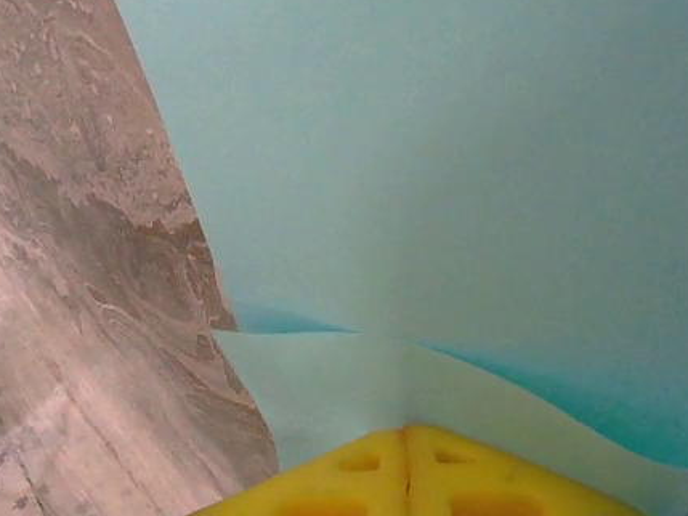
Prompt: Tell me how far it is between pixel [66, 479] and pixel [108, 202]. [centimetres]
Response: The vector from pixel [66, 479] to pixel [108, 202] has a length of 33.9 cm.

Prompt: How far into the scene is the teal paper at pixel [499, 109], counting from the camera? [centimetres]
Response: The teal paper at pixel [499, 109] appears at a camera distance of 5.9 cm.

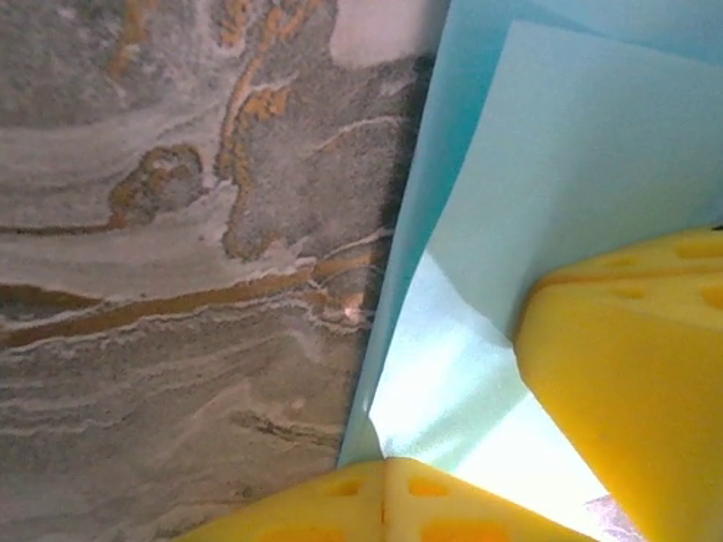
Prompt: Tell me how far it is between pixel [421, 457] and the paper at pixel [597, 145]. [centimetres]
Response: The vector from pixel [421, 457] to the paper at pixel [597, 145] has a length of 5.7 cm.

Prompt: How far into the scene is the paper at pixel [597, 145], counting from the camera? [centimetres]
Response: The paper at pixel [597, 145] appears at a camera distance of 8.4 cm.

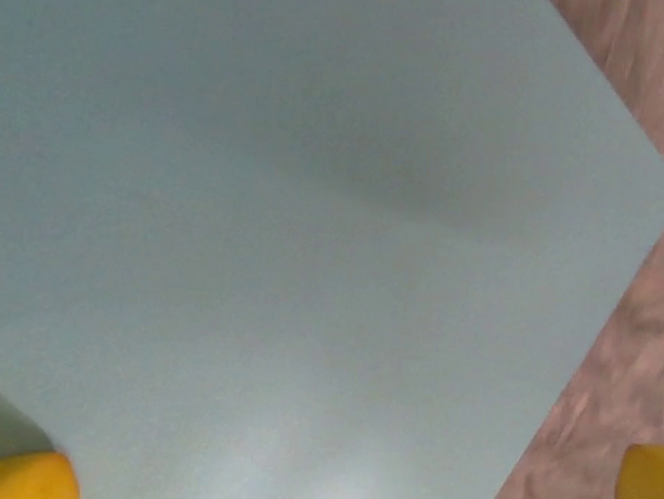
Prompt: Tell me how far it is between pixel [493, 54] and the teal paper at pixel [267, 240]. [centimetres]
Response: The vector from pixel [493, 54] to the teal paper at pixel [267, 240] has a length of 5.5 cm.

Prompt: How far into the scene is the teal paper at pixel [267, 240], counting from the camera? [centimetres]
Response: The teal paper at pixel [267, 240] appears at a camera distance of 9.5 cm.

